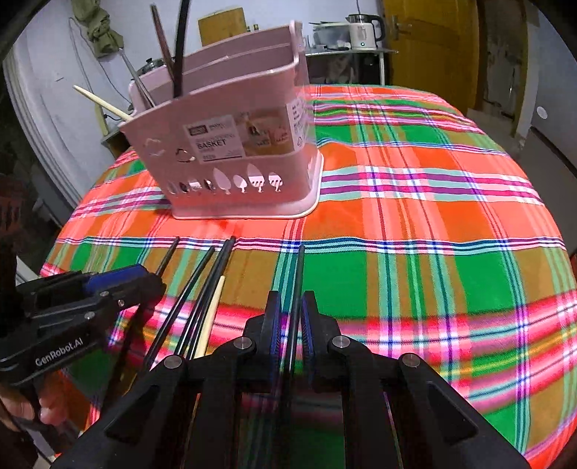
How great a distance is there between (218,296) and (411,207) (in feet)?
0.503

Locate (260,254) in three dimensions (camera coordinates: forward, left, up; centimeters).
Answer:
(15.8, 2.0, -1.4)

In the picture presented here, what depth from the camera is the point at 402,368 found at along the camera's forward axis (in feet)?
0.196

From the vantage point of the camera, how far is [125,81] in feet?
3.439

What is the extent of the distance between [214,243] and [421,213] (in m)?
0.163

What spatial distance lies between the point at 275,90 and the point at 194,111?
5.2 cm

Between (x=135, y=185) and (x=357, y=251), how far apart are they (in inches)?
12.15

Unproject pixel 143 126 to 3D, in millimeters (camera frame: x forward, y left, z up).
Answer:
(127, 105, 80)

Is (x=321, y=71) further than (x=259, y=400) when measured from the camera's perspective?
Yes

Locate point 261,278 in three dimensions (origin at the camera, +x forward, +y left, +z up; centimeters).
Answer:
(14.6, 1.8, -2.8)

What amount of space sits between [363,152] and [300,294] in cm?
15.8

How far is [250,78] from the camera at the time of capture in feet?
0.319

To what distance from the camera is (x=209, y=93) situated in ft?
0.347

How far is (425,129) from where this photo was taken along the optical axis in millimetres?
222

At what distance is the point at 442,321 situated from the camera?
0.331 feet

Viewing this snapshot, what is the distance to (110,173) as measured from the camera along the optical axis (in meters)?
0.343

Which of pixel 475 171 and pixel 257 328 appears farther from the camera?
pixel 475 171

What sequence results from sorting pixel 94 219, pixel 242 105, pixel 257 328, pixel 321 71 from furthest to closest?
pixel 321 71 → pixel 94 219 → pixel 242 105 → pixel 257 328

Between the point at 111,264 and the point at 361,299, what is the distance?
0.238m

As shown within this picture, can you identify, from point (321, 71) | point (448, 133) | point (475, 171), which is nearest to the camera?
point (475, 171)

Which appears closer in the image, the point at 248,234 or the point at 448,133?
the point at 248,234

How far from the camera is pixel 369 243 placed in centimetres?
14.5

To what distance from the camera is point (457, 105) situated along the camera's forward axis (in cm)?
122.7
